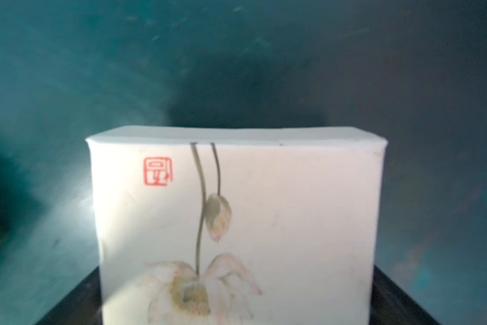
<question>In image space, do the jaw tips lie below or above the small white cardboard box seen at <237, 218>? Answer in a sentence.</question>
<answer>In the shot, the jaw tips are below the small white cardboard box seen at <237, 218>.</answer>
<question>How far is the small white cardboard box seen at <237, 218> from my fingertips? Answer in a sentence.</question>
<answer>The gap from the gripper tips to the small white cardboard box seen at <237, 218> is around 40 millimeters.</answer>
